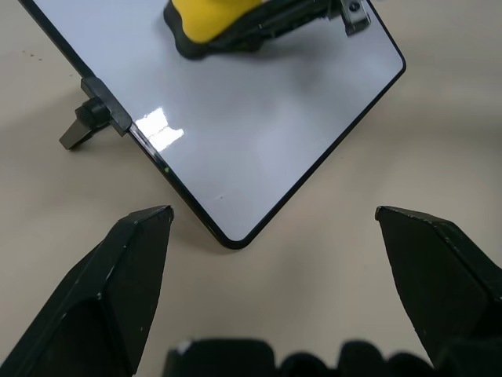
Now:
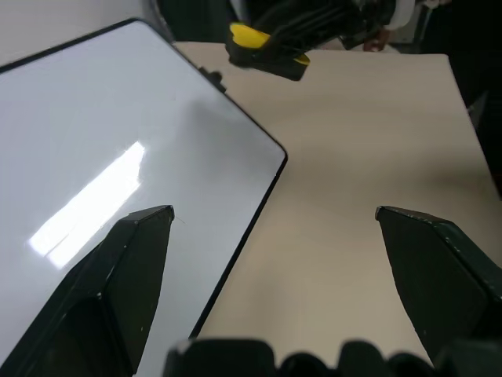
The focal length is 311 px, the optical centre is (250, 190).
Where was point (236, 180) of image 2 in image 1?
[364, 87]
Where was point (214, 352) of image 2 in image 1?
on the gripper
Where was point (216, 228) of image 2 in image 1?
[334, 129]
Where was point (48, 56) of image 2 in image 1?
out of view
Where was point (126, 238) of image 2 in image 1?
on the gripper
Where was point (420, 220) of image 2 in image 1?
on the gripper
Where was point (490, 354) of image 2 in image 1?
on the gripper
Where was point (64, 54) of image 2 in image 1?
out of view
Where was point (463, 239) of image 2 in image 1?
on the gripper
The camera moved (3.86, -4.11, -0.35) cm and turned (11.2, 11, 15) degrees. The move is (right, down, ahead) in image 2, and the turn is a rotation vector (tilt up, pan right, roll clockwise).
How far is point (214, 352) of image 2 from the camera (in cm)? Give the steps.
Match in image 1: it moves with the camera, so can't triangulate
Estimated depth ≈ 5.2 cm
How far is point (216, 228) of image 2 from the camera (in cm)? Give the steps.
Match in image 1: (334, 129)
Lens distortion: small
Without the rotation = (334, 129) rotated by (-11.2, -11, -15) degrees = (262, 180)
Disparity in y = 180 − 228 = -48 px
Pixels from centre = 180 − 190 = -10 px
Depth = (focal length × move down − pixels from centre × move ahead) ÷ disparity = (311 × (-4.11) − (-10) × (-0.35)) ÷ (-48) = (-1278.21 − 3.5) ÷ (-48) = -1281.71 ÷ (-48) = 26.7 cm
